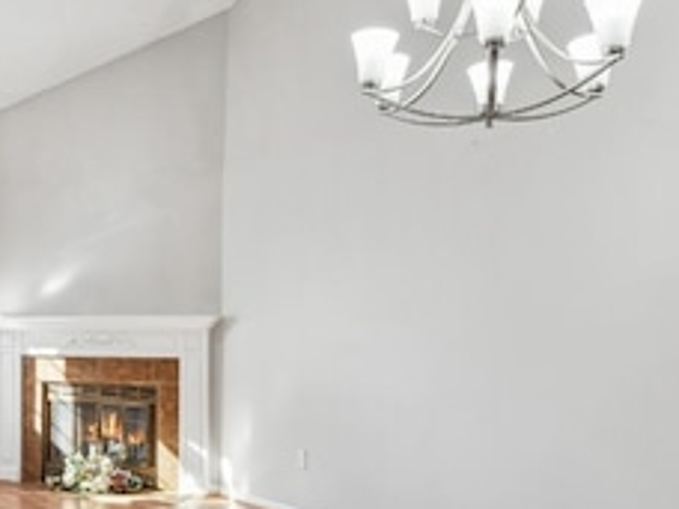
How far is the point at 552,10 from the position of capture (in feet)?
14.8

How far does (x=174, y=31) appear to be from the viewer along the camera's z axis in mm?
6617

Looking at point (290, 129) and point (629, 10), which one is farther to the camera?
point (290, 129)

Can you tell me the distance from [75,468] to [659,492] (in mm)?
3964

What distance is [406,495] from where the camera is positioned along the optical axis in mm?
4923

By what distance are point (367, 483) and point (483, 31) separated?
9.92ft

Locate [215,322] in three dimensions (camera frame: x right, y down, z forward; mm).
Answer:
(-896, 492, 6302)

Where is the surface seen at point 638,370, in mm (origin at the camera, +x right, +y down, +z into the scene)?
(1177, 500, 4045)

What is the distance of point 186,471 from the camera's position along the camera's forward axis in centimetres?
627

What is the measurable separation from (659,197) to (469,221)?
0.96 meters

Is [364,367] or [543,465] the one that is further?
[364,367]

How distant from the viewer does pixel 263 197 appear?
6.05 meters

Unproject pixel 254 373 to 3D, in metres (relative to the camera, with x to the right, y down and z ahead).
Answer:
(-0.59, 0.81, 6.02)

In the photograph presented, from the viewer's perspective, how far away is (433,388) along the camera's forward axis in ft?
15.9

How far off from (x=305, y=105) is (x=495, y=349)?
2.09 metres

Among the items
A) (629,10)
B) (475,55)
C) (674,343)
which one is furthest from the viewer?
(475,55)

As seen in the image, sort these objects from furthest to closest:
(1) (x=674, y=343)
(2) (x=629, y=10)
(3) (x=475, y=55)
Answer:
(3) (x=475, y=55) → (1) (x=674, y=343) → (2) (x=629, y=10)

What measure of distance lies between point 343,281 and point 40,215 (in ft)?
9.31

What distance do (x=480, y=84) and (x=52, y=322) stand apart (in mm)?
4367

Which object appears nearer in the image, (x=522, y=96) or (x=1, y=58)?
(x=522, y=96)

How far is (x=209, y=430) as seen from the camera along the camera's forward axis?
6.30 metres

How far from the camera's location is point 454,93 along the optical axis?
195 inches

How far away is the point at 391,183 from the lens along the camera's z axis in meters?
5.17
